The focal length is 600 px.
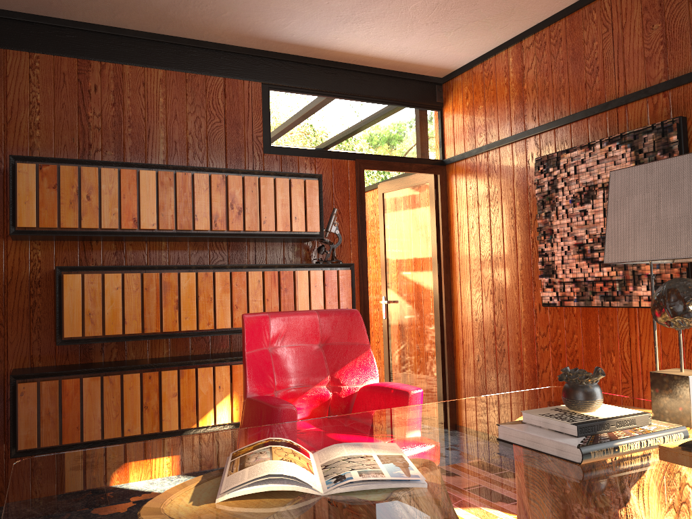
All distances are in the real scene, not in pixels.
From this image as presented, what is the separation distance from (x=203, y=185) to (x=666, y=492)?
2.69 meters

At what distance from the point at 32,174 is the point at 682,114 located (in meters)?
3.09

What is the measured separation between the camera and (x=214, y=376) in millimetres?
3274

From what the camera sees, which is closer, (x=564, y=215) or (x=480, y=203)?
(x=564, y=215)

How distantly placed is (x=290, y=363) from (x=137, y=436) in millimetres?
1037

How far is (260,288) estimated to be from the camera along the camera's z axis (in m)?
3.39

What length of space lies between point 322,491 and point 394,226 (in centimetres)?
369

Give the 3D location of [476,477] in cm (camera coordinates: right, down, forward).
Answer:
(28, 46, 127)

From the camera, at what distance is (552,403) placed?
202 cm

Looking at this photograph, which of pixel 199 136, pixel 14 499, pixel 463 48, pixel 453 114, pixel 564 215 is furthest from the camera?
pixel 453 114

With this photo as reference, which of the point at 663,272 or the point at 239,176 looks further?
the point at 239,176

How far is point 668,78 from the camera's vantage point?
9.26ft

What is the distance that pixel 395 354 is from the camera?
4779mm

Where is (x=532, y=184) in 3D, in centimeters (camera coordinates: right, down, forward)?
(112, -45, 362)

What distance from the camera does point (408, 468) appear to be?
1.29 m

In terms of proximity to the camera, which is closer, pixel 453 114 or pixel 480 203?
pixel 480 203

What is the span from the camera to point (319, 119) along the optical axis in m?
3.99

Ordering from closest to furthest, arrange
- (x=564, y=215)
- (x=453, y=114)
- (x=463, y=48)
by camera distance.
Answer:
(x=564, y=215)
(x=463, y=48)
(x=453, y=114)

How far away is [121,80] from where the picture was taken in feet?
11.3

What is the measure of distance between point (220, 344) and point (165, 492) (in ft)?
7.83

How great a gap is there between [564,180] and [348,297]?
141 cm

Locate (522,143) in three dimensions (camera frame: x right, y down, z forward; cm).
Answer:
(108, -71, 369)

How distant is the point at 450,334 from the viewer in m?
4.32
